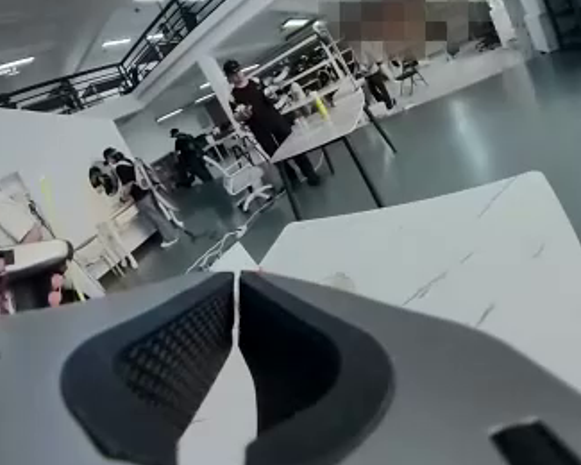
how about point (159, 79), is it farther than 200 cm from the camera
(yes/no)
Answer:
Yes.
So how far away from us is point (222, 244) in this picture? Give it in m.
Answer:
2.796 m.
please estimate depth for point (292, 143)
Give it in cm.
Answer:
193.7 cm.
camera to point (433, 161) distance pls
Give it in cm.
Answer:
221.8 cm.
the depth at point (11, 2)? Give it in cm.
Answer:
250.3 cm.
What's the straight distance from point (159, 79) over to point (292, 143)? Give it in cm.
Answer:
435.5 cm.
